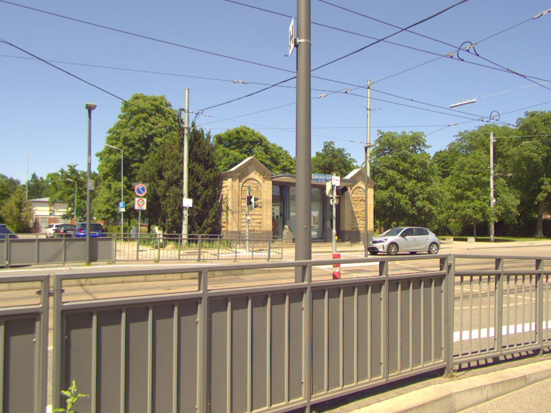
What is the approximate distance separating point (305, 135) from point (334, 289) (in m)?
7.07

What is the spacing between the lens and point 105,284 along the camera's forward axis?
9357 millimetres

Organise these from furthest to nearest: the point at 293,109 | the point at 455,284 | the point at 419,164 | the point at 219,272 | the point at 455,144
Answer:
1. the point at 455,144
2. the point at 419,164
3. the point at 219,272
4. the point at 455,284
5. the point at 293,109

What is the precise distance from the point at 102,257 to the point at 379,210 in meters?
24.6

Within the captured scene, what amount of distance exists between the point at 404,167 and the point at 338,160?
322 inches

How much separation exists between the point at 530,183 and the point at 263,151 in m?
30.1

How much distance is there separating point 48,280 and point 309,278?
6.43 metres

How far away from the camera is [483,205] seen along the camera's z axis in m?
39.8

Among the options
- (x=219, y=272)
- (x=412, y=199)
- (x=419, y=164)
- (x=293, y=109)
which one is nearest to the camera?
(x=293, y=109)

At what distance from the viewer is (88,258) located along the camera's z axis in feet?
39.1

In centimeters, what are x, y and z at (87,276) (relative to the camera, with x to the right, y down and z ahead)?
(-454, 161, 949)

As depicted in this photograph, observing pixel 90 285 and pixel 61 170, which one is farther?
pixel 61 170

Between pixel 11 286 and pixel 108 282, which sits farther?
pixel 108 282

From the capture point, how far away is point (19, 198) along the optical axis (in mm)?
61759

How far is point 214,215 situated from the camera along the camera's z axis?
2497 centimetres

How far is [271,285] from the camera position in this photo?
9.42 meters

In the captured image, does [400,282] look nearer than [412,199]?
Yes

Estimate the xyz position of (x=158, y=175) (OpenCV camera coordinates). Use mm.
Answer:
(-7124, -1826, 24329)

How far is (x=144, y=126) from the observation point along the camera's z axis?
36664 millimetres

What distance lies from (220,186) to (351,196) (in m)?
10.0

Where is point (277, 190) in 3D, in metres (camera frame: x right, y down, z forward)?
(0.15, -1.19, 31.54)

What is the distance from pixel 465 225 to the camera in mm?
60108

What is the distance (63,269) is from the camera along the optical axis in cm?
942
